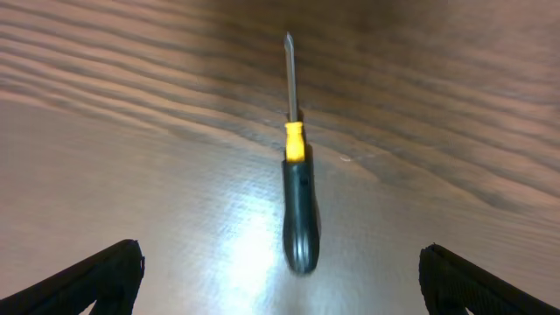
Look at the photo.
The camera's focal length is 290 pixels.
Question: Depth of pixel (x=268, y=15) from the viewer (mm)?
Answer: roughly 167 millimetres

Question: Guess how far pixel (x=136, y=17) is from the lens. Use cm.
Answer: roughly 17.0 centimetres

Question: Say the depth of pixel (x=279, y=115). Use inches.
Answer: roughly 7.0 inches

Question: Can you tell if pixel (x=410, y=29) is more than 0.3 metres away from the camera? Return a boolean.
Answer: false

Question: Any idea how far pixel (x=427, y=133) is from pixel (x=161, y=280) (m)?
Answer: roughly 0.211 metres

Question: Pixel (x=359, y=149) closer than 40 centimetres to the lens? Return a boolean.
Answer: true

